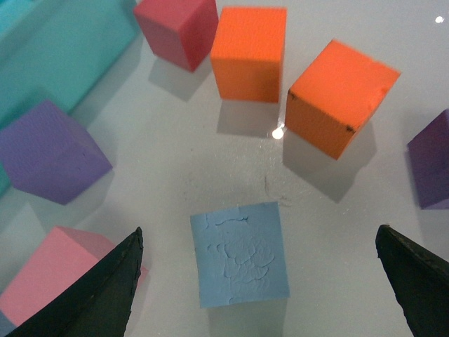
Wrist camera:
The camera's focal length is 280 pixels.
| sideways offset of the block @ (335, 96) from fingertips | 7.5 cm right. |
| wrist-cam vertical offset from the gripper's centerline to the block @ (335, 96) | 1.4 cm up. |
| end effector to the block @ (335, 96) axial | 13.5 cm. |
